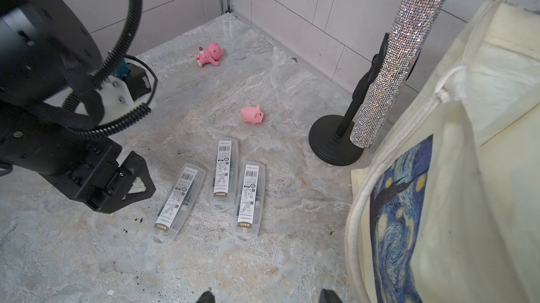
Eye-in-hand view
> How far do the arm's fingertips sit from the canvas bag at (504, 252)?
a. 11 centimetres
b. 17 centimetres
a.
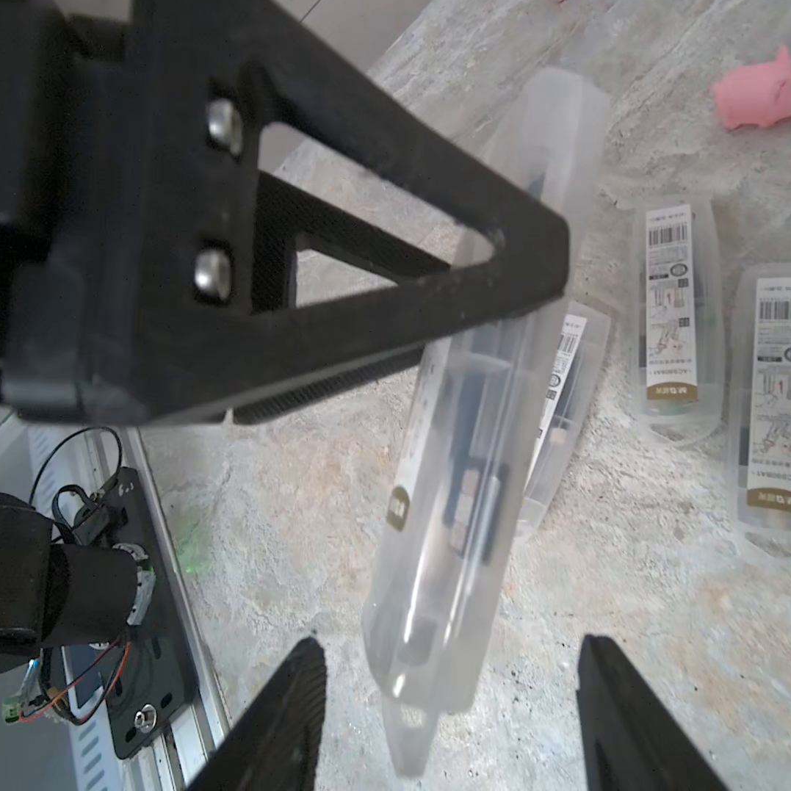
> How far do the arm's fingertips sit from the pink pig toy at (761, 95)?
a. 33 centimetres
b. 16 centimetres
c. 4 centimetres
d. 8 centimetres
a.
